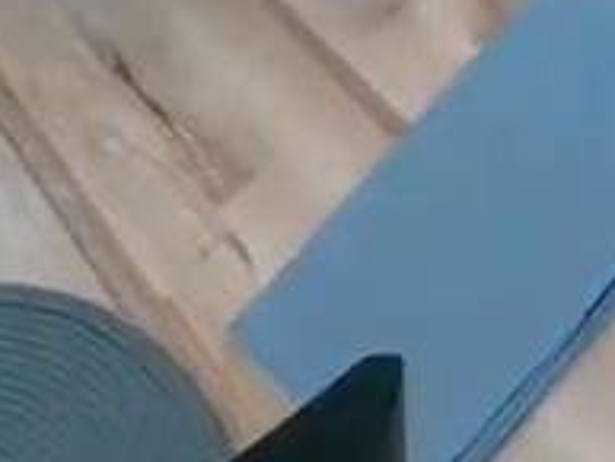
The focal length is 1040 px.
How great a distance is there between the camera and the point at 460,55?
0.45 metres

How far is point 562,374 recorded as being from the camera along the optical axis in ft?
1.21

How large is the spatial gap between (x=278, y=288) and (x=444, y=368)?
0.09m

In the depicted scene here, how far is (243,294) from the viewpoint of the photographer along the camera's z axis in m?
0.45

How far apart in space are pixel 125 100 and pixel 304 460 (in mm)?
464

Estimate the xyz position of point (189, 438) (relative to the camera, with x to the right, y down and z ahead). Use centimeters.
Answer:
(-4.6, 8.4, 43.1)

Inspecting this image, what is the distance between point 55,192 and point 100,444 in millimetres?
135

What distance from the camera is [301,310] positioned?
429 millimetres

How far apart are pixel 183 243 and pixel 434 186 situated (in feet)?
0.40

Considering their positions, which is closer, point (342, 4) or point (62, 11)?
point (342, 4)

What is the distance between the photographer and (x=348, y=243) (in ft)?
1.41

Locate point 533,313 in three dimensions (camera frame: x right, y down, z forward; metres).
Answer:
(0.085, 0.031, 0.378)

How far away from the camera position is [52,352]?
1.583ft

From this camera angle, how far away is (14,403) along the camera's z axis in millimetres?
481

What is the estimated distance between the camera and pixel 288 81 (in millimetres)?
487

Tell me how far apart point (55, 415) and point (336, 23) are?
214 millimetres

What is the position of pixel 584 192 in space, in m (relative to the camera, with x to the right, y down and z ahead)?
(0.107, -0.015, 0.387)

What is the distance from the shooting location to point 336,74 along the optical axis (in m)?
0.47

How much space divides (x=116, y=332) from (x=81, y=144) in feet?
0.36
